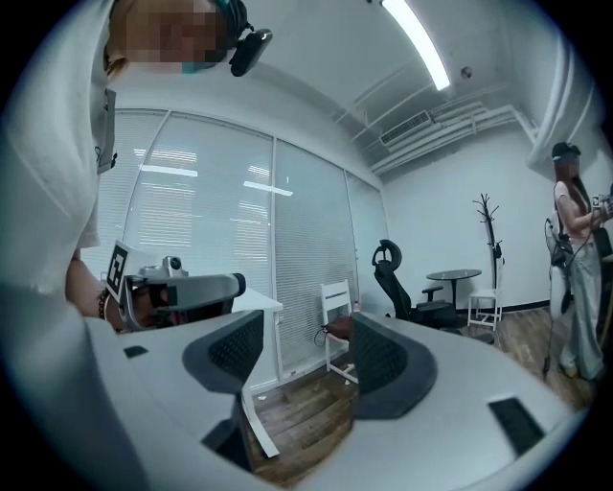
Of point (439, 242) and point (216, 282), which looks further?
point (439, 242)

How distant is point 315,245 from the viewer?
1418 mm

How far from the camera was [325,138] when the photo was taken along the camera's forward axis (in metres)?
1.878

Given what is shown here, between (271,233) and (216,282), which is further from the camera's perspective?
(271,233)

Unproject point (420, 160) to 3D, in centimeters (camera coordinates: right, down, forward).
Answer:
(218.8, -153.0, 212.9)

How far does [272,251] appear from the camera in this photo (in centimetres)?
114.1

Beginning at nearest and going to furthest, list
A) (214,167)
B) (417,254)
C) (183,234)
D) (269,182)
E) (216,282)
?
(216,282) → (183,234) → (214,167) → (269,182) → (417,254)

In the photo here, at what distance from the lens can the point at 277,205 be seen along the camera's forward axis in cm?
124.7

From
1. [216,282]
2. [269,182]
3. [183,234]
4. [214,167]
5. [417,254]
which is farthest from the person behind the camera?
[417,254]

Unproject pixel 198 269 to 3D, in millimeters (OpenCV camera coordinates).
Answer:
(-714, 197, 825)

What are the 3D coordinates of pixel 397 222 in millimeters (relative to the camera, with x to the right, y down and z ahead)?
(1725, -349, 2456)

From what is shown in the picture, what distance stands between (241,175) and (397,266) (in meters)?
1.285

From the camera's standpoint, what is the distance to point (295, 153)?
1489mm

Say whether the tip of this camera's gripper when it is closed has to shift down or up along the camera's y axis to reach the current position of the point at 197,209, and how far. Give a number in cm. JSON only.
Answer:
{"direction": "up", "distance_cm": 27.3}

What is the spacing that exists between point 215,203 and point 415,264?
2892 mm

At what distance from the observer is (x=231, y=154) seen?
1.077m

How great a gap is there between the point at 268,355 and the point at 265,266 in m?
0.731

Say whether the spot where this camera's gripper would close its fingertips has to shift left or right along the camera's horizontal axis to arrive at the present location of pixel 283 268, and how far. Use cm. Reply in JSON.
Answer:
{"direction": "left", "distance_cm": 18.2}

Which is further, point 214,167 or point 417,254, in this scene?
point 417,254

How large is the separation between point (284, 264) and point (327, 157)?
1517mm

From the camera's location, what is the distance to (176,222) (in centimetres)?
78.2

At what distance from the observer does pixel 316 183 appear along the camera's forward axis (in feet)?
5.214

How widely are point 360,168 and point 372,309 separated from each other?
229.4 centimetres

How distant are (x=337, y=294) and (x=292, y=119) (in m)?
2.194

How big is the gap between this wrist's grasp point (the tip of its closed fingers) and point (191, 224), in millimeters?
1084

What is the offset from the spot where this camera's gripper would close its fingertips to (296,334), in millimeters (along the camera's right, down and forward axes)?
(-74, 761, 1016)

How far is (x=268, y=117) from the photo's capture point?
53.05 inches
